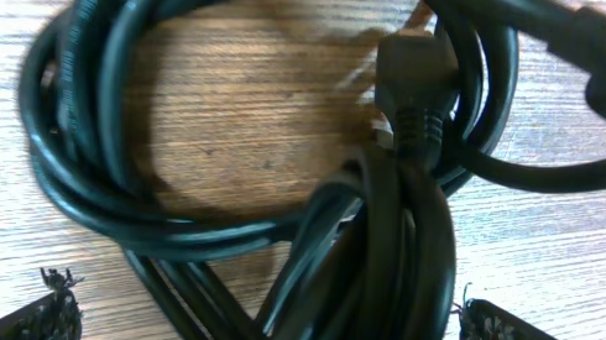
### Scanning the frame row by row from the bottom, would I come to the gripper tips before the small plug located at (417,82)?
Yes.

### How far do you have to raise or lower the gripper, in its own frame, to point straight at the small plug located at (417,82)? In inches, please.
It's 1.9 in up.

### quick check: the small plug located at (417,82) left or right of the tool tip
My answer: right.

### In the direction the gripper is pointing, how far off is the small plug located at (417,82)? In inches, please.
1.3 in.

